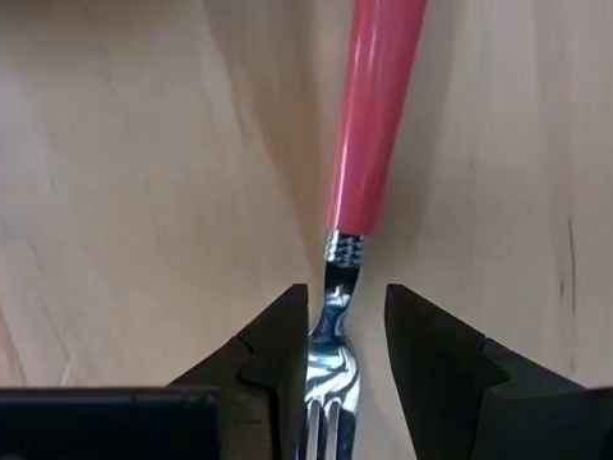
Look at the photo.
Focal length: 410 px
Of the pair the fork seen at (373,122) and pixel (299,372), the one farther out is the fork seen at (373,122).
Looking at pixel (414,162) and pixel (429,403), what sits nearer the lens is pixel (429,403).
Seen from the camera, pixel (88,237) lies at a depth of 0.116 metres.
